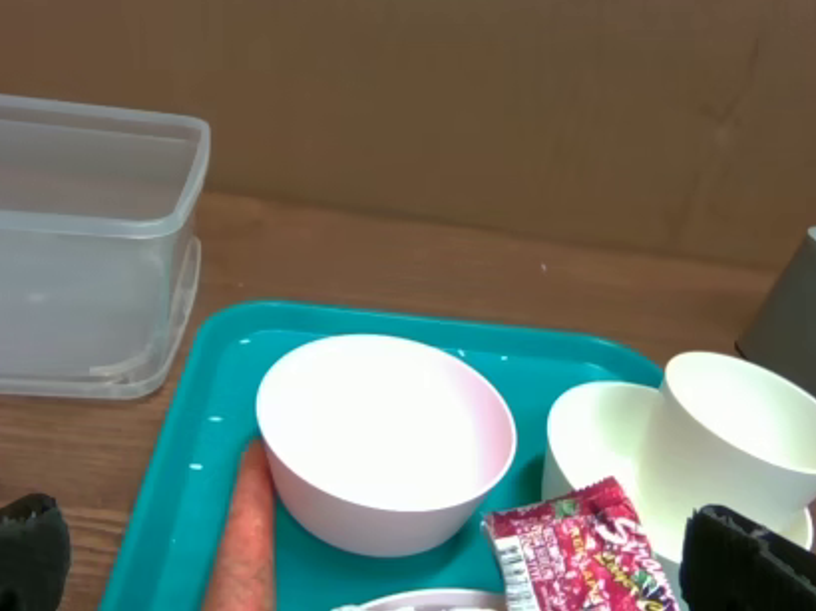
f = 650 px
Input: If the photo were rotated 180 degrees, which side would the teal tray seen at <532, 361> end up on, right or left?
Output: Left.
Input: Should a rope on the teal tray seen at <532, 361> be pulled leftwards to centre it in the frame?
Output: Yes.
